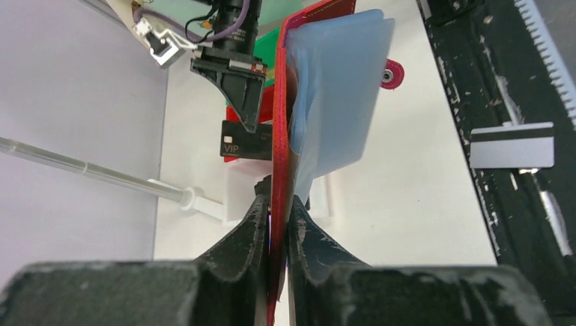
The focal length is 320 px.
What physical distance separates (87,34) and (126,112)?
0.727ft

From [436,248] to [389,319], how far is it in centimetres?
44.8

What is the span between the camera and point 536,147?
1.272 feet

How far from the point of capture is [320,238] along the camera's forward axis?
9.8 cm

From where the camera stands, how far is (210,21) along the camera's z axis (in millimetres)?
422

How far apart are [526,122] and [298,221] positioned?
41.6cm

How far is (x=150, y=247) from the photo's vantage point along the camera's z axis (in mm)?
813

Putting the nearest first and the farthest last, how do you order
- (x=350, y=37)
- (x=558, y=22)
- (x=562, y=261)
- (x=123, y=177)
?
(x=350, y=37), (x=562, y=261), (x=558, y=22), (x=123, y=177)

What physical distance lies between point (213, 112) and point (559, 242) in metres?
0.682

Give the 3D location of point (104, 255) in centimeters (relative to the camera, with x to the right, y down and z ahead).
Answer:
(-41.4, 20.9, 72.0)

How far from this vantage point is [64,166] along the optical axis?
19.99 inches

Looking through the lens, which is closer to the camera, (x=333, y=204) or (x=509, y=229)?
(x=509, y=229)

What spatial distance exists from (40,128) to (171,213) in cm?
33.5

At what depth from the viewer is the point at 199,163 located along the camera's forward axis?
771 millimetres

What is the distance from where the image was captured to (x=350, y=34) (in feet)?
0.440

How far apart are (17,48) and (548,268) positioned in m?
1.004

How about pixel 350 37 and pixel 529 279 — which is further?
pixel 529 279

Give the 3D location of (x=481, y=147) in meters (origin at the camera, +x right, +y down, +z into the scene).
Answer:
(0.253, -0.021, 0.426)

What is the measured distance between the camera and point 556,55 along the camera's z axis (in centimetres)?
40.5

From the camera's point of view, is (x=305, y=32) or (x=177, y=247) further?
(x=177, y=247)

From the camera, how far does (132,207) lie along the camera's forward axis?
31.66 inches

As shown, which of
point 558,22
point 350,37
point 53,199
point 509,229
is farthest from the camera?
point 53,199

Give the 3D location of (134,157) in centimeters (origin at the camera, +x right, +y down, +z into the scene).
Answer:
(-40.3, -1.4, 84.2)
